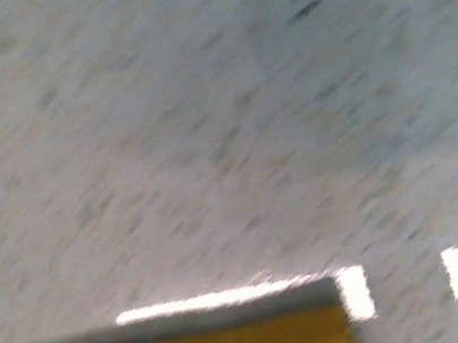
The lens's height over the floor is 4.7 inches.
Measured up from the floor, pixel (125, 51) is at 0.0 inches.
